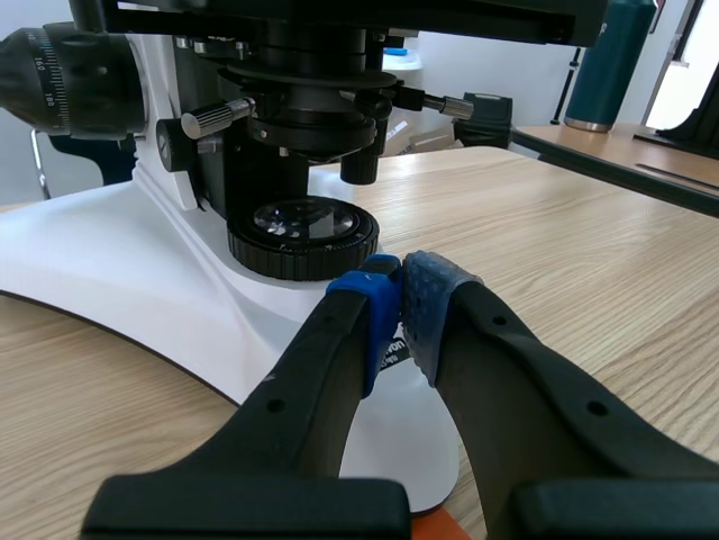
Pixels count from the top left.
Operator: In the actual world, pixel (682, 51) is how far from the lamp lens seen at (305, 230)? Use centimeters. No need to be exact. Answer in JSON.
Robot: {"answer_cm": 318}
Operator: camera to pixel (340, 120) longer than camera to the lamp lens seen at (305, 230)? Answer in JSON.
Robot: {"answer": false}
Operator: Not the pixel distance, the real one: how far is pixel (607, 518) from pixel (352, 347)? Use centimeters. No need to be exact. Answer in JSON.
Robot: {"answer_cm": 6}
